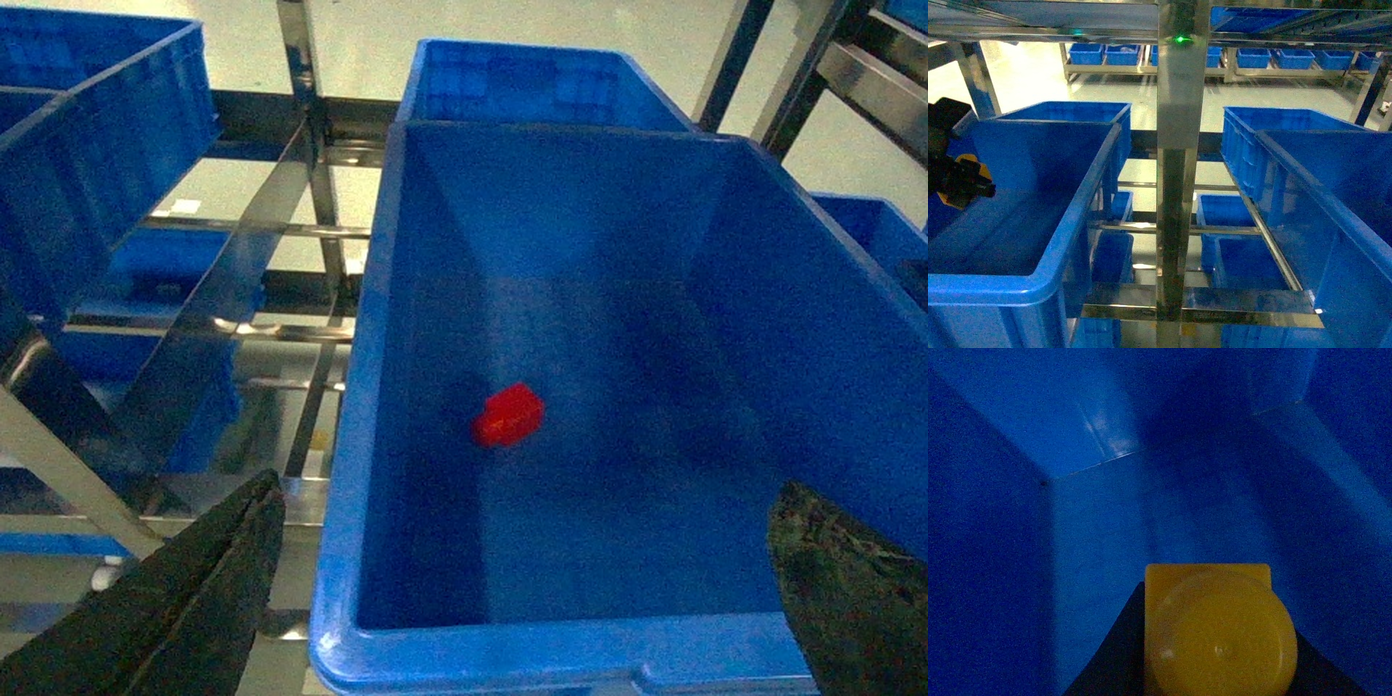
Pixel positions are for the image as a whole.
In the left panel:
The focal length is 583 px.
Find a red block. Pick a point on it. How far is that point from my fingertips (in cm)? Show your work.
Where the fingertips would meet: pixel (523, 492), depth: about 10.1 cm
Red block: pixel (507, 415), depth: about 46.4 cm
Ahead = object depth - fingertip depth = 46.4 - 10.1 = 36.3 cm
Right of the fingertips: about 2.0 cm
Down from the fingertips: about 2.1 cm
Distance = sqrt(ahead^2 + right^2 + down^2) = sqrt(36.3^2 + 2.0^2 + 2.1^2) = 36.4 cm
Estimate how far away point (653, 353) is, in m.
0.580
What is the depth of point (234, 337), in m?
0.628
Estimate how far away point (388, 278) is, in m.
0.357
